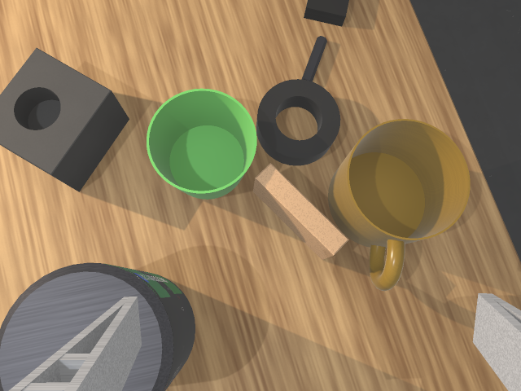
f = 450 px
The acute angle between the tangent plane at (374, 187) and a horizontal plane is 0 deg.
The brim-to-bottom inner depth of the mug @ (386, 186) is 60 millimetres.
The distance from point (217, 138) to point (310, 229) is 97 millimetres.
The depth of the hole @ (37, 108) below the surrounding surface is 19 millimetres.
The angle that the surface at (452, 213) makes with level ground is 89 deg.
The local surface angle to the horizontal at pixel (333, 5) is 0 deg.
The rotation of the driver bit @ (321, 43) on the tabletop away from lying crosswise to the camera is 70 deg.
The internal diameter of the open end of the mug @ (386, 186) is 69 millimetres.
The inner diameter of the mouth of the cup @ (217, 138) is 63 millimetres.
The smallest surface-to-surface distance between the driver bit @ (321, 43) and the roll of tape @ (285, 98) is 6 millimetres.
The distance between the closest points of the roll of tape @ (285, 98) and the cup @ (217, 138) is 11 millimetres.
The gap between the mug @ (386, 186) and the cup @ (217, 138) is 54 millimetres.
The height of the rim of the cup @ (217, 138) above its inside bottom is 44 millimetres.
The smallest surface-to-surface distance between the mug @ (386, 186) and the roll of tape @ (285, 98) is 13 millimetres.
